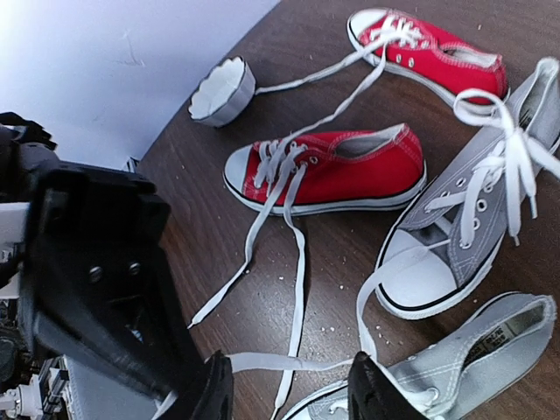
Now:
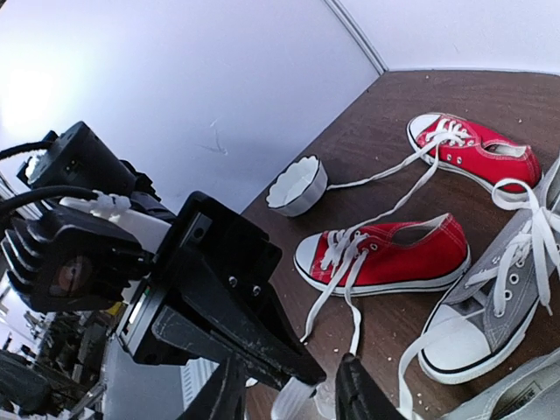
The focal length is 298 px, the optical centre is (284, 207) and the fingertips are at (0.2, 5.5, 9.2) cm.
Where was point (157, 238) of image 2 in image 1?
[17, 226]
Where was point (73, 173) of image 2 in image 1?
out of view
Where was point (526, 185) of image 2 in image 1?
[498, 102]
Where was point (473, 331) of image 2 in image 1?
[438, 264]
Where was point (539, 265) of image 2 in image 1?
[511, 193]
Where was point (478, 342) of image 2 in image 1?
[443, 276]
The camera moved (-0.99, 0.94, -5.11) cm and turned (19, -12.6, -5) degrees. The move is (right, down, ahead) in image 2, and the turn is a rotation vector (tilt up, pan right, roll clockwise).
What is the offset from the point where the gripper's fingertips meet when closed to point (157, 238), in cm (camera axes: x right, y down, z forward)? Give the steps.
Same point in image 1: (17, 226)
Lens distortion: too large to triangulate
Estimated depth ≈ 15.0 cm
Right of the camera ≈ -6.8 cm
Down from the camera ≈ 1.6 cm
From the fingertips = (right, down, depth) − fingertips = (-6.8, 1.6, 15.0) − (0.2, 5.5, 9.2) = (-7.0, -3.9, 5.8) cm
Is that point where the fingertips would close? no
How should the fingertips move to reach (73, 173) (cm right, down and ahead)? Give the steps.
Same point in image 1: out of view, so can't triangulate
Estimated depth ≈ 15.3 cm
Right of the camera ≈ -13.2 cm
Down from the camera ≈ -2.1 cm
From the fingertips = (right, down, depth) − fingertips = (-13.2, -2.1, 15.3) − (0.2, 5.5, 9.2) = (-13.4, -7.6, 6.1) cm
Is that point where the fingertips would close? no
